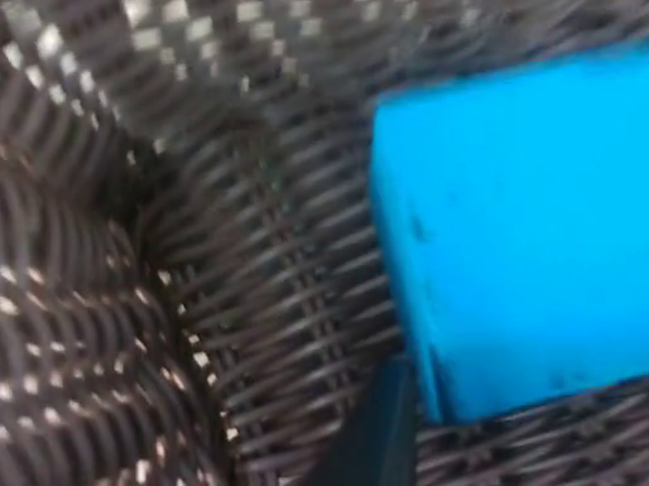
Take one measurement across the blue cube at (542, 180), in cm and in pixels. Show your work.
Actual size ≈ 5.2 cm
Endpoints: (513, 69), (597, 386)
Apparent size = sqrt((597 - 513)^2 + (386 - 69)^2) = 328 px
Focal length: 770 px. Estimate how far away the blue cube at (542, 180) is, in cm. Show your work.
Depth = focal length * actual size / apparent size = 770 * 5.2 / 328 = 12.2 cm
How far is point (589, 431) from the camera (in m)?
0.166
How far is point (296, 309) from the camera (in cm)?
16.8
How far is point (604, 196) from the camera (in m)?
0.122
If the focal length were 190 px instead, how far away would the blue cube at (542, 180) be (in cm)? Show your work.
Depth = focal length * actual size / apparent size = 190 * 5.2 / 328 = 3.0 cm
